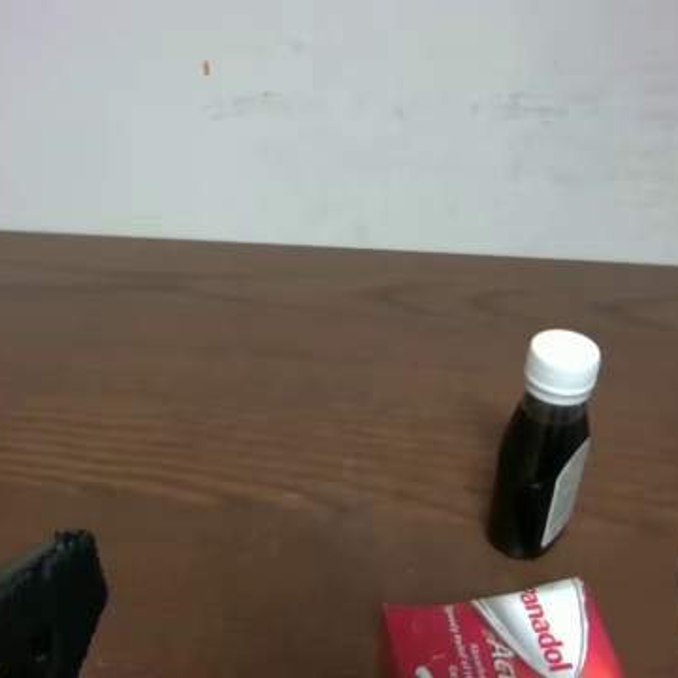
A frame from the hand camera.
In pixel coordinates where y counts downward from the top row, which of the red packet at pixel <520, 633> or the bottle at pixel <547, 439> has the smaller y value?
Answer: the bottle
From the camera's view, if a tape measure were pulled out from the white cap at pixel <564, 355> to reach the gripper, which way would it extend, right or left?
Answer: left
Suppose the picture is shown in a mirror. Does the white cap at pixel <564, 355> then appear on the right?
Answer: no
